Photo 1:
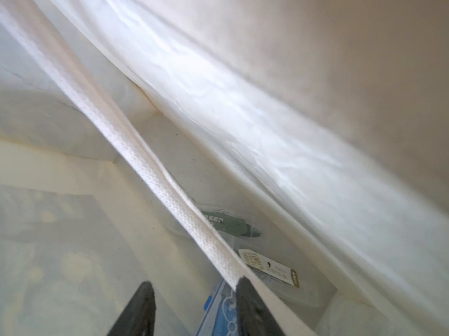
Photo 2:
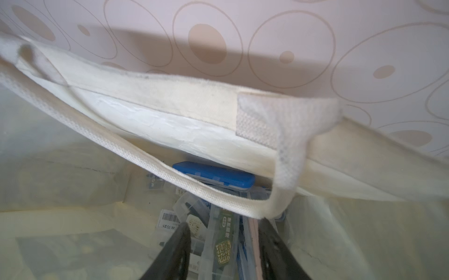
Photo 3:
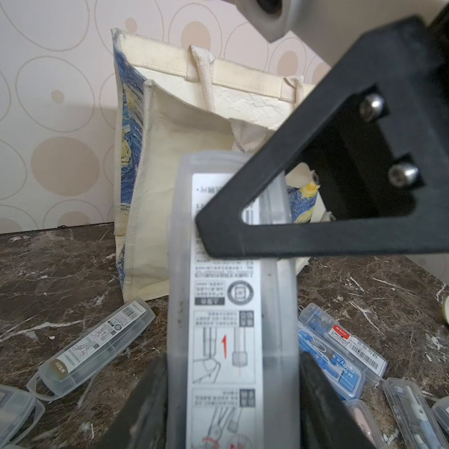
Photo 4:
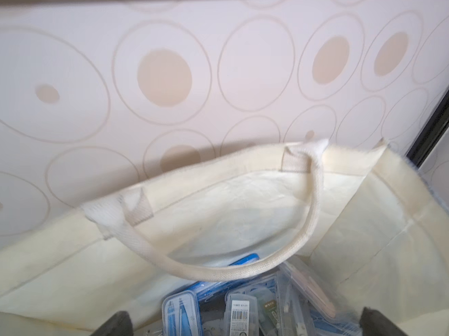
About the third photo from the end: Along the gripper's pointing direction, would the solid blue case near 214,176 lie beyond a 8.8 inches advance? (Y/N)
N
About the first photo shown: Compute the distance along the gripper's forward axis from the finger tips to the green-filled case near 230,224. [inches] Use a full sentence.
Looking down the gripper's axis, the fingertips are behind the green-filled case near 230,224 by 6.6 inches.
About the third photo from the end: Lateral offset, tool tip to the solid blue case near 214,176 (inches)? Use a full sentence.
I need to move sideways to line up with the solid blue case near 214,176, and the move is 0.7 inches to the left.
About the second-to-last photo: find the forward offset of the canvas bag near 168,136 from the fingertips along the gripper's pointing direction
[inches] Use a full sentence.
The forward offset of the canvas bag near 168,136 from the gripper's fingertips along the gripper's pointing direction is 6.6 inches.
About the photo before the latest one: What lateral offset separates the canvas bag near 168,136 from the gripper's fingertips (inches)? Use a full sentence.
The left/right displacement of the canvas bag near 168,136 relative to the tool tip is 2.1 inches to the left.
